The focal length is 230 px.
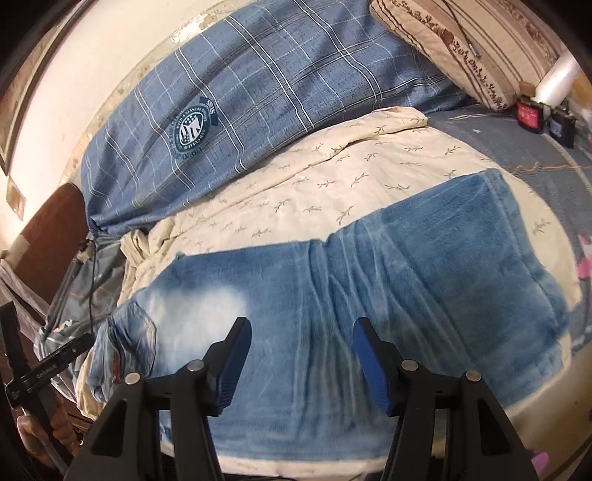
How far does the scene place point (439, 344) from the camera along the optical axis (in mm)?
122

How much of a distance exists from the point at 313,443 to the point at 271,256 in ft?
0.59

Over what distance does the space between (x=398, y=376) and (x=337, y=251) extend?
13.8 centimetres

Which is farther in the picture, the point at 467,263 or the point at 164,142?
the point at 164,142

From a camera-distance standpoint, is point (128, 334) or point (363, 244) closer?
point (363, 244)

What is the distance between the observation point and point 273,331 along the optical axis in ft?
0.62

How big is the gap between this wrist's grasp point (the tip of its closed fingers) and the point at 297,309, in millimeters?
60

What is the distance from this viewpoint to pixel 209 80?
1.224 feet

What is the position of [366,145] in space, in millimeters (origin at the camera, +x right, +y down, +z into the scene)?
(97, -167, 291)

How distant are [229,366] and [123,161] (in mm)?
711

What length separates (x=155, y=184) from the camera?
465 millimetres

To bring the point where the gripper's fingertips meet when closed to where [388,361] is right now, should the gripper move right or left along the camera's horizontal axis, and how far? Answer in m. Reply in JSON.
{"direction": "right", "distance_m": 0.033}

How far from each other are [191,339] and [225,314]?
5.5cm

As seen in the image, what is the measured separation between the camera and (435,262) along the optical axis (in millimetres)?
151

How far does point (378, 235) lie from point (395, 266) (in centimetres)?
3.2

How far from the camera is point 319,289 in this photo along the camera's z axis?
0.626 feet

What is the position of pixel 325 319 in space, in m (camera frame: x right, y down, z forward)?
(0.020, 0.046, 0.172)

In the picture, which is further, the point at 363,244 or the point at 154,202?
the point at 154,202

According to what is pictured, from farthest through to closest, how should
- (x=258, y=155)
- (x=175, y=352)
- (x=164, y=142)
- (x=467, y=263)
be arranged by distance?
(x=164, y=142) → (x=258, y=155) → (x=175, y=352) → (x=467, y=263)

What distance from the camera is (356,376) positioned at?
0.14 metres

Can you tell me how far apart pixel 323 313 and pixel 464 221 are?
0.440 feet

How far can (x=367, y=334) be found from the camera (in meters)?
0.10

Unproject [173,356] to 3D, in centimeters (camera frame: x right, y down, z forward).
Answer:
(-14.8, 11.3, 21.8)

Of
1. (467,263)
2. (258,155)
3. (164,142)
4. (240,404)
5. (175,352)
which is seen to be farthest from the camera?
(164,142)

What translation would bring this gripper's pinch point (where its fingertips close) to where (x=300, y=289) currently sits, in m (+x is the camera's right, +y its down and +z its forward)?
(-0.001, -0.011, 0.070)

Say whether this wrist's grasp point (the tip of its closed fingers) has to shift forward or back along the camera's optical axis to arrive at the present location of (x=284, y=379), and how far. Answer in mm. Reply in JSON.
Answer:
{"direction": "forward", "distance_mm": 32}

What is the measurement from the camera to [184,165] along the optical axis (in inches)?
17.81
